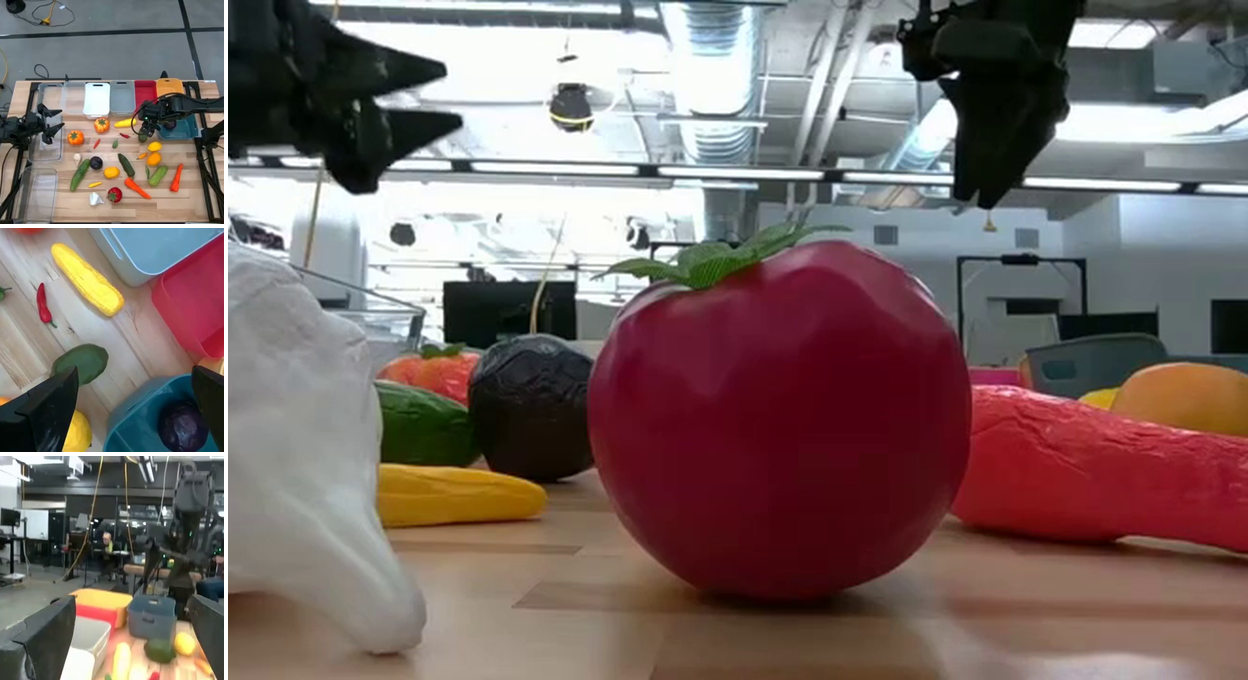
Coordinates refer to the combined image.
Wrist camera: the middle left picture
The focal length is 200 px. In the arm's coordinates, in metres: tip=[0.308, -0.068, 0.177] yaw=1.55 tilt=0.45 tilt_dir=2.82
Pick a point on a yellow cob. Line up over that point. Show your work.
Yellow cob: pixel (87, 279)
Going straight down, the gripper lands at: (108, 364)
Error right in the picture ≈ -0.028 m
Error up in the picture ≈ 0.105 m
Picture right, in the arm's axes = (cos(yaw), sin(yaw)) = (cos(1.55), sin(1.55)) = (0.021, 1.000)
Picture up, in the arm's axes = (-sin(yaw), cos(yaw)) = (-1.000, 0.021)
Move = error right × picture right + error up × picture up = -0.028 × (0.021, 1.000) + 0.105 × (-1.000, 0.021) = (-0.106, -0.026) m
Goal = tip + move = (0.308, -0.068) + (-0.106, -0.026) = (0.202, -0.094) m
Distance to move = √((-0.106)² + (-0.026)²) = 0.109 m
Lined up to begin with (within 0.02 m)? 0.109 ≥ 0.02, so no
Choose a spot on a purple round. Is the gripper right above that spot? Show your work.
Purple round: pixel (182, 424)
Going straight down, the gripper lands at: (108, 364)
Error right in the picture ≈ 0.094 m
Error up in the picture ≈ -0.076 m
Picture right, in the arm's axes = (cos(yaw), sin(yaw)) = (cos(1.55), sin(1.55)) = (0.021, 1.000)
Picture up, in the arm's axes = (-sin(yaw), cos(yaw)) = (-1.000, 0.021)
Move = error right × picture right + error up × picture up = 0.094 × (0.021, 1.000) + (-0.076) × (-1.000, 0.021) = (0.078, 0.092) m
Goal = tip + move = (0.308, -0.068) + (0.078, 0.092) = (0.386, 0.024) m
Distance to move = √(0.078² + 0.092²) = 0.121 m
Lined up (within 0.02 m)? 0.121 ≥ 0.02, so no
